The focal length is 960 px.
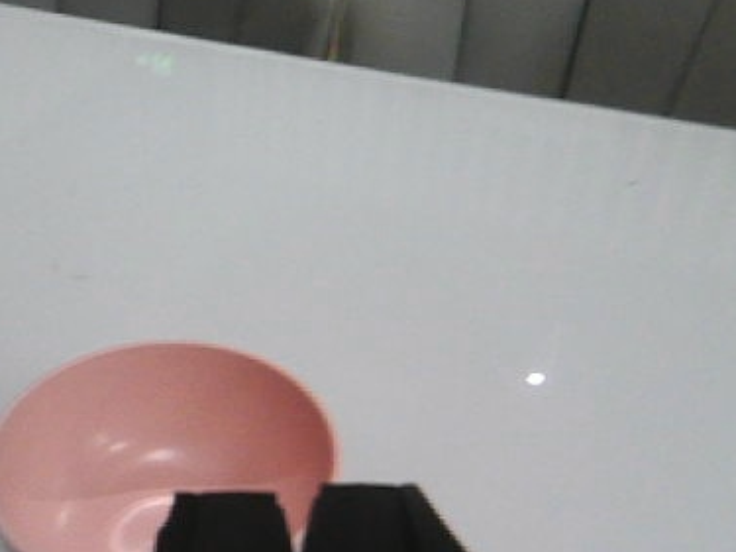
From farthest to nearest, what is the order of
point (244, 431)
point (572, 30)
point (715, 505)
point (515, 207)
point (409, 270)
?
1. point (572, 30)
2. point (515, 207)
3. point (409, 270)
4. point (715, 505)
5. point (244, 431)

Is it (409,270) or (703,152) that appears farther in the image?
(703,152)

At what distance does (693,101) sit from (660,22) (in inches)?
3.64

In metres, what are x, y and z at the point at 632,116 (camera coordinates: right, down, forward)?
(0.219, -0.132, 0.836)

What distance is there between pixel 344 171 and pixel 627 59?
1.688 feet

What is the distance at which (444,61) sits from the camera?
1116 millimetres

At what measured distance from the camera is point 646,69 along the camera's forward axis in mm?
1082

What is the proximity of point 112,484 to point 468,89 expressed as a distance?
1.839ft

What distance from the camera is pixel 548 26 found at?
43.93 inches

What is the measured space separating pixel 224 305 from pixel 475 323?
0.472ft

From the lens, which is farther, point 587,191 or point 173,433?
point 587,191

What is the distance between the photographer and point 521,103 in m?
0.84

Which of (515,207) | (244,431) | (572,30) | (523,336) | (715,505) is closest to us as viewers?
(244,431)

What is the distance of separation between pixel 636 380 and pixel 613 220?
176 mm

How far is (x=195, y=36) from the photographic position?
1200mm

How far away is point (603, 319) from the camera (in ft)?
1.89

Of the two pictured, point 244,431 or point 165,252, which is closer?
point 244,431

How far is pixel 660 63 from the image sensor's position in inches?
42.23

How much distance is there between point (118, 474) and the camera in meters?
0.40

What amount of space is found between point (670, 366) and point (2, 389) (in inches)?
13.88

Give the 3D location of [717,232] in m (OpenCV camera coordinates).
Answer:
(0.233, -0.029, 0.680)

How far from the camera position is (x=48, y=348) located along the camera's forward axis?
0.49 metres

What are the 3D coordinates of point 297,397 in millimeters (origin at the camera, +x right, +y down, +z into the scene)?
(-29, 51, 400)
